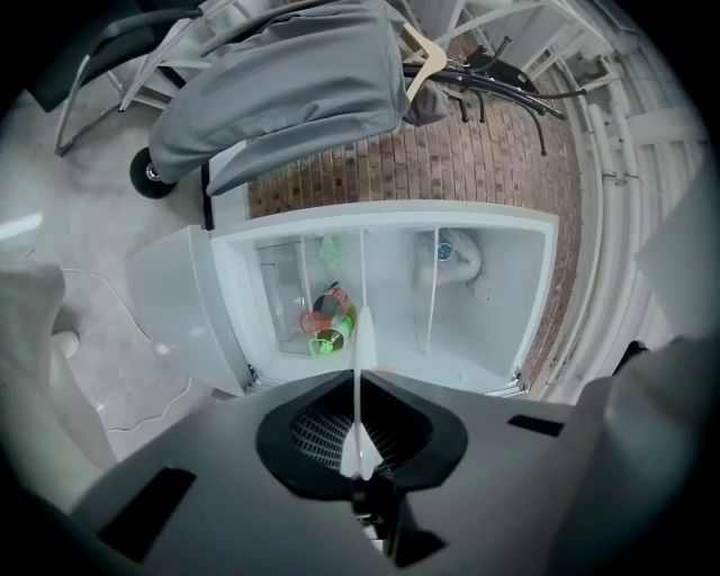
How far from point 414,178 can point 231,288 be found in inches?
34.48

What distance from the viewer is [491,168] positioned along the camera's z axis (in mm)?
641

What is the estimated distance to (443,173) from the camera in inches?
27.34

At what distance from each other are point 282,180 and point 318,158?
0.228 metres

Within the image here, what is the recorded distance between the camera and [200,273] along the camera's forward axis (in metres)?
0.309

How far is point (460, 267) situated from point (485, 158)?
0.698m

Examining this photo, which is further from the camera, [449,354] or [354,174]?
[354,174]

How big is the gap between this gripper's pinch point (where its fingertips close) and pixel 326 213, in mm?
273

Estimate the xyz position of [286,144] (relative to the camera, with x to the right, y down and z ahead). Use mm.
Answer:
(-186, -375, 345)

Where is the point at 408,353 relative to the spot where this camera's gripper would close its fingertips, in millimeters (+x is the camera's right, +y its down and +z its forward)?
(168, 173, 443)

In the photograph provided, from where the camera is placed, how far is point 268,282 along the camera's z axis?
487 millimetres

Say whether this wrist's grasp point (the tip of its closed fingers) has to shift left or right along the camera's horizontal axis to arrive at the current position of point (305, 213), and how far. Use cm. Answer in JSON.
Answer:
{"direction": "left", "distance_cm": 10.6}

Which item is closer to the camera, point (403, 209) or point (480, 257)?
point (403, 209)

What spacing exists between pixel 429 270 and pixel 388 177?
506 millimetres

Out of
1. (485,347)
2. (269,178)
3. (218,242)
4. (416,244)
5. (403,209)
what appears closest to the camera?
(403,209)

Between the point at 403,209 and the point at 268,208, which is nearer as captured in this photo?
the point at 403,209

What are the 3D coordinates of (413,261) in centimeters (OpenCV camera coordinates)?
(24.2, -11.7, 71.5)

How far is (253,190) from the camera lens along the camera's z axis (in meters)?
0.814

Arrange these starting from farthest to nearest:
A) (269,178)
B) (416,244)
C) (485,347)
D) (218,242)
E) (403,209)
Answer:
1. (269,178)
2. (416,244)
3. (485,347)
4. (218,242)
5. (403,209)

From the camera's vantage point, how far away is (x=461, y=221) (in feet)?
0.891

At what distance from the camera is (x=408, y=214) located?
0.279 meters

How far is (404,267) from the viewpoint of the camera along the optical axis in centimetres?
72.9

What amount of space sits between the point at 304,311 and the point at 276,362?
226mm

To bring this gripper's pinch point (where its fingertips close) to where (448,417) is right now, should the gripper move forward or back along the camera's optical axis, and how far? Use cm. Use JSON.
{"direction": "back", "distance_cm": 6.1}

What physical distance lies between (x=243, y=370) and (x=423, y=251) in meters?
0.743

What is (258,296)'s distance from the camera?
465 mm

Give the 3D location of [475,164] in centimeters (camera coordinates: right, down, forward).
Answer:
(59.9, -63.2, 65.1)
